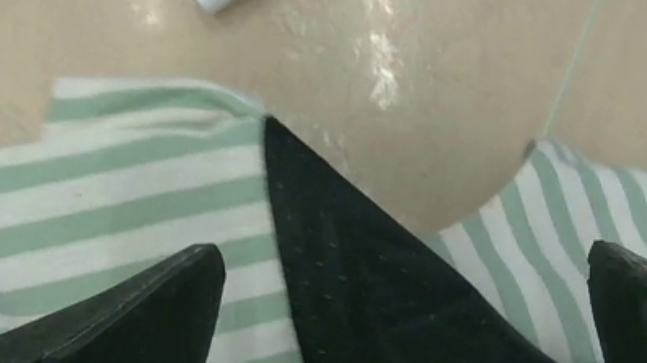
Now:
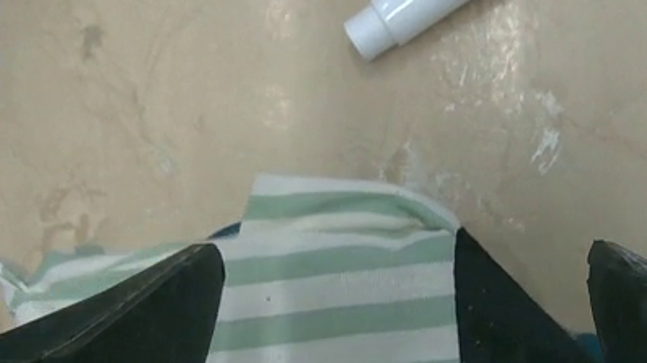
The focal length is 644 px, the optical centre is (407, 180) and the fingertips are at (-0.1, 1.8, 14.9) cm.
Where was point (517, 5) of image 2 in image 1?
out of view
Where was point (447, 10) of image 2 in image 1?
out of view
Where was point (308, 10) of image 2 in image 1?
out of view
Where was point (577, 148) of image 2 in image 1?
[412, 85]
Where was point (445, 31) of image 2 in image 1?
out of view
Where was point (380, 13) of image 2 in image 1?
out of view
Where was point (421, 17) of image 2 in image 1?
out of view
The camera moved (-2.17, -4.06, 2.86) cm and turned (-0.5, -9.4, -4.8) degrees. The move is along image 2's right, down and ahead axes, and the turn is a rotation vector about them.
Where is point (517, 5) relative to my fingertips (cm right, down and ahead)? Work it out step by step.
Match in image 1: out of view, so can't triangulate
Depth by eye ≈ 36.2 cm
Right of the camera = (x − centre x) × depth / focal length = (517 − 407) × 36.2 / 644 = 6.2 cm
Down from the camera = (y − centre y) × depth / focal length = (5 − 180) × 36.2 / 644 = -9.8 cm
From the fingertips = (right, down, depth) − fingertips = (6.2, -9.8, 36.2) − (-0.1, 1.8, 14.9) = (6.3, -11.6, 21.3) cm
Between the fingers? no
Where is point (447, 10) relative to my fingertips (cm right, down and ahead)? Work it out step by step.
Match in image 1: out of view, so can't triangulate
Depth by eye ≈ 35.0 cm
Right of the camera = (x − centre x) × depth / focal length = (447 − 407) × 35.0 / 644 = 2.2 cm
Down from the camera = (y − centre y) × depth / focal length = (10 − 180) × 35.0 / 644 = -9.2 cm
From the fingertips = (right, down, depth) − fingertips = (2.2, -9.2, 35.0) − (-0.1, 1.8, 14.9) = (2.3, -11.0, 20.1) cm
Between the fingers? no
